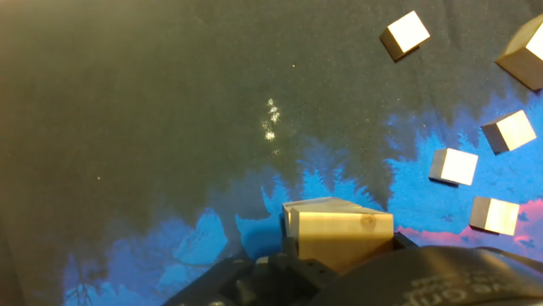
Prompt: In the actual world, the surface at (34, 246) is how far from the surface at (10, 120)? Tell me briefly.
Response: From the surface at (34, 246) to the surface at (10, 120) it is 0.13 m.

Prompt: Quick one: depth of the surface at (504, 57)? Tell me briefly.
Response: The surface at (504, 57) lies at roughly 0.39 m from the camera.

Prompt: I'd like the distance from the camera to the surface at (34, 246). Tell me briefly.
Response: The camera is separated from the surface at (34, 246) by 0.38 m.

